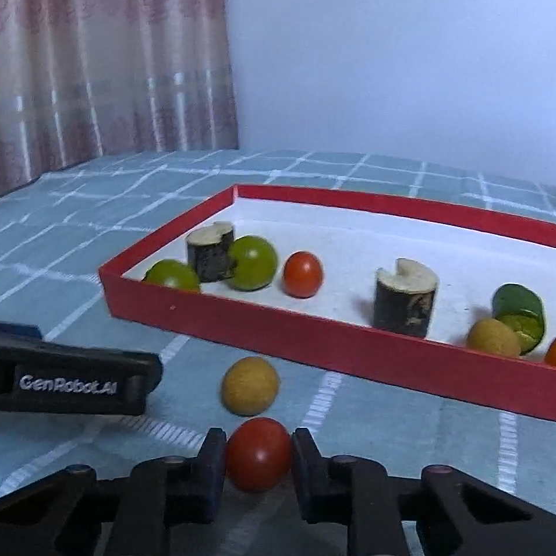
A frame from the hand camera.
[INFO] true width of the yellow fruit at 251,384: 0.027m
[INFO] more distant of the small red tomato at 261,445 / the yellow fruit at 251,384: the yellow fruit
